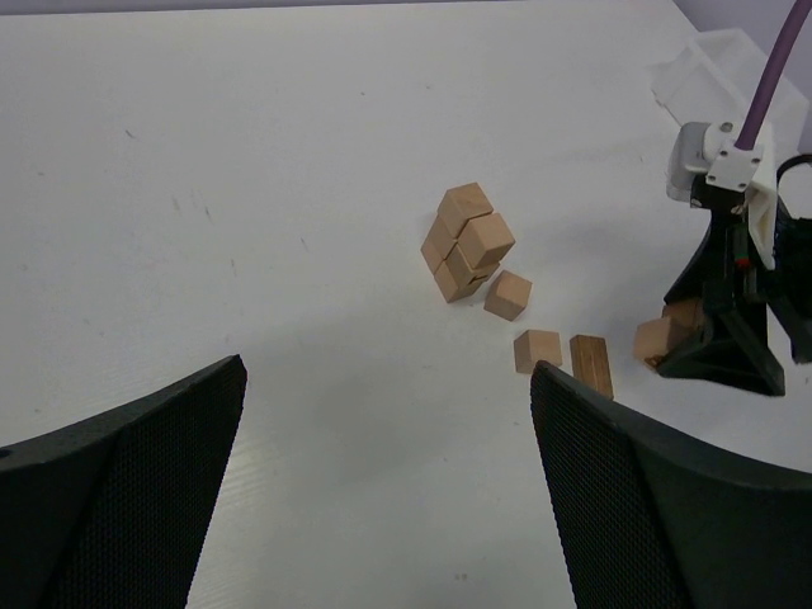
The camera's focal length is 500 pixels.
> Verify: width of the wood block at pixel (509, 294) > 2 centimeters?
yes
> Tell me how far it is between the wood block at pixel (509, 294) and the white translucent bin at pixel (708, 83). Give it in centimetres. Tell me briefly.
roughly 43.1 centimeters
> How far into the scene is the cube at pixel (537, 345), counting from the camera? Give it in centimetres. Tell me briefly.
Somewhere near 42.7 centimeters.
